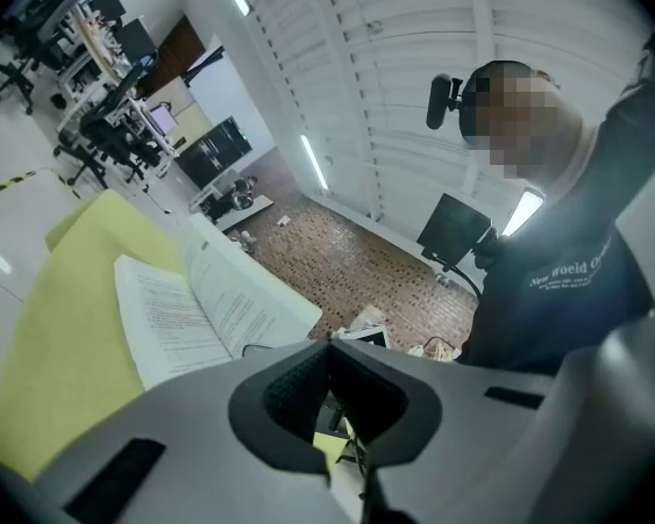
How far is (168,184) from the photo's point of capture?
3.02 meters

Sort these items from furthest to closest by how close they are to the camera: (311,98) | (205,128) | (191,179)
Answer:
1. (191,179)
2. (205,128)
3. (311,98)

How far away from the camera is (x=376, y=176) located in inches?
108.08

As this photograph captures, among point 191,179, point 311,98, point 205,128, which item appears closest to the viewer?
point 311,98

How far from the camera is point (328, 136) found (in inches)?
108.78

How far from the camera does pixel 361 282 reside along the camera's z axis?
2.92 meters

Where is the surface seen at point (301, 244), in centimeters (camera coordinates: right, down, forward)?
(-55.7, -37.8, 378.2)

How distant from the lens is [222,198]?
3.73m

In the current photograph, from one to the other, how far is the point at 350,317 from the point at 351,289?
1.533 ft

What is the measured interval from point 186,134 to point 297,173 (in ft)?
11.20

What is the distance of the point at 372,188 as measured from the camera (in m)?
2.94

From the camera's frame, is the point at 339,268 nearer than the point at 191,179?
Yes

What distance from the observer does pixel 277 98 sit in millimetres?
2554

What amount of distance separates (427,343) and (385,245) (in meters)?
1.81

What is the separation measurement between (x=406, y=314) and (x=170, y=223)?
12.159 feet

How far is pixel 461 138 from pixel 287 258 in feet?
11.38

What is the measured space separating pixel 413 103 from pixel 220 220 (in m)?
5.08

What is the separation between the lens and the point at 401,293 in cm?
260.3

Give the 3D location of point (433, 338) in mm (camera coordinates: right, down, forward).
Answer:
(1250, 924, 1833)

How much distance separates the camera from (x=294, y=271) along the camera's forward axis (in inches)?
136.57

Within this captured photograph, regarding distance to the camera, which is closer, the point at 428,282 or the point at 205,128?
the point at 428,282

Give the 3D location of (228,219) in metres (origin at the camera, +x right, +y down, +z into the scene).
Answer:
(-2.804, -1.199, 4.505)
